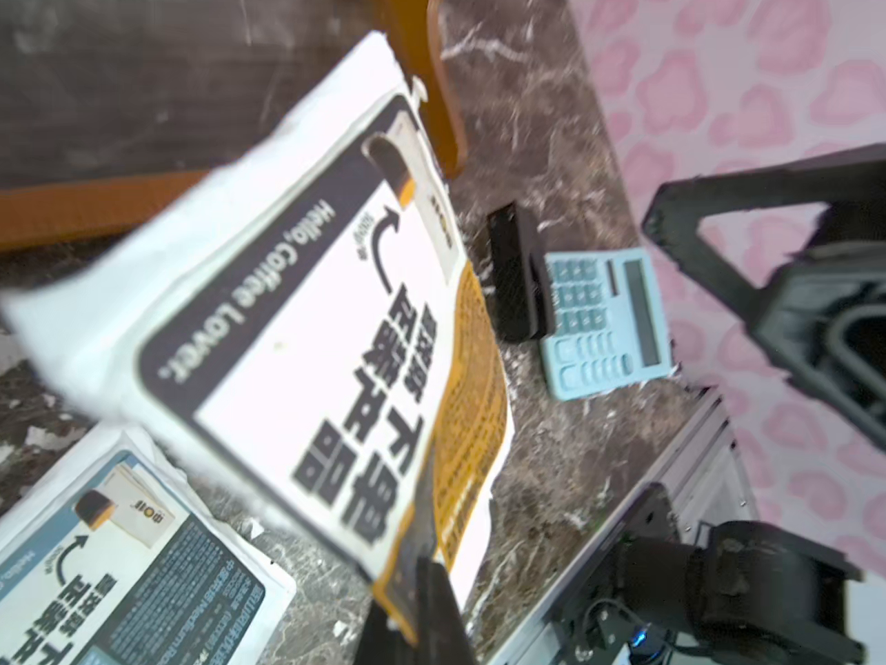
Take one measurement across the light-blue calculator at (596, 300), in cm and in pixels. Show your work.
Physical size ≈ 12.0 cm
Edges: (587, 252), (613, 388)
Apparent size = √((613 - 587)² + (388 - 252)²) = 138 px
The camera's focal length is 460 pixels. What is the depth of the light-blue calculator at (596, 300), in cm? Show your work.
Distance = focal length × physical size / apparent size = 460 × 12.0 / 138 = 40.0 cm
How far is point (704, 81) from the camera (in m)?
0.538
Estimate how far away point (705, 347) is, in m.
0.622
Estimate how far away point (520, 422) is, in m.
0.370
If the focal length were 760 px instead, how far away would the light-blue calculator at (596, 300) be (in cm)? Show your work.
Distance = focal length × physical size / apparent size = 760 × 12.0 / 138 = 66.1 cm
